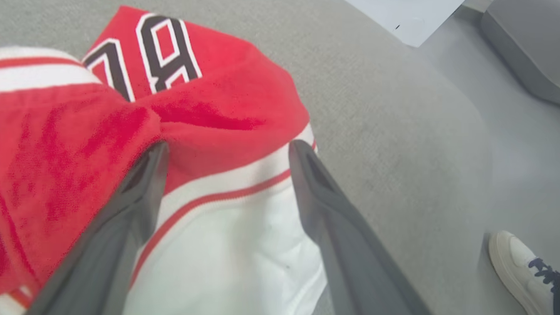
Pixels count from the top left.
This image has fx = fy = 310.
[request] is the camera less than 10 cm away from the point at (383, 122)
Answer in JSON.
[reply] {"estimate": false}
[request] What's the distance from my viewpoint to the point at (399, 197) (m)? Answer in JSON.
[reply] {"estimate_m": 0.262}
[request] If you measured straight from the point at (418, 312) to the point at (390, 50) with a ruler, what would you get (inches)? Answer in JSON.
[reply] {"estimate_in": 15.8}
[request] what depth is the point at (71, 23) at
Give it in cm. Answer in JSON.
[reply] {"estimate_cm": 20.3}
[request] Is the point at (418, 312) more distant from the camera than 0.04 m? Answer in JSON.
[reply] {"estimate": true}
